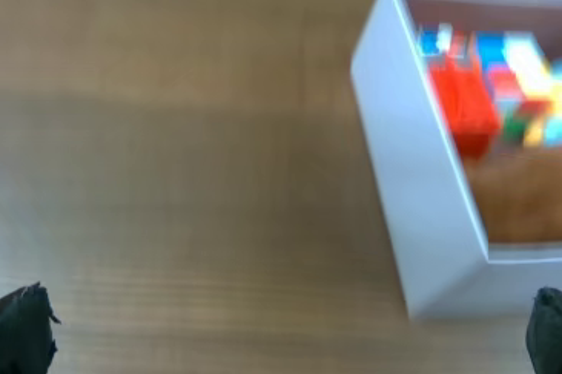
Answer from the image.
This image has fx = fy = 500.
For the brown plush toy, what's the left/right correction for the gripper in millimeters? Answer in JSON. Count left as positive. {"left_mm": -142}
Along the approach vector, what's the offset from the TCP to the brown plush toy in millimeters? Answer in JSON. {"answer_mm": 156}
